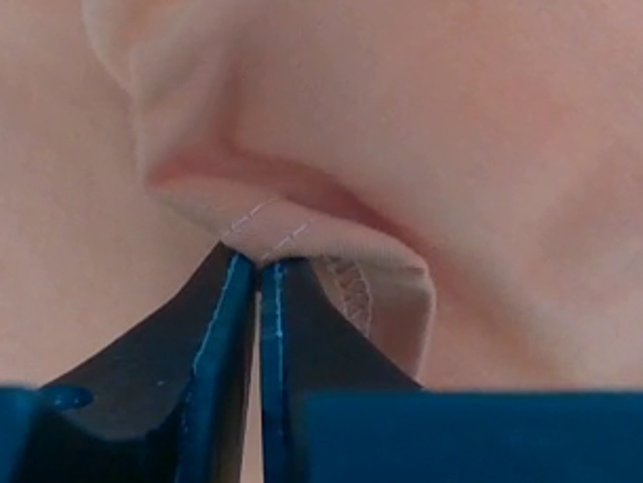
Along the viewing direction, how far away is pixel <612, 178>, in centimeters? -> Estimated at 14.1 centimeters.
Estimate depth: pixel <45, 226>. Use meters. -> Estimated at 0.165 meters.
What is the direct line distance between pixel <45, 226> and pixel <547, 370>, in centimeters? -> My estimate is 10.1 centimeters.
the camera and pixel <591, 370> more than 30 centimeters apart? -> No.
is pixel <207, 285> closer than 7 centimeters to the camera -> No.
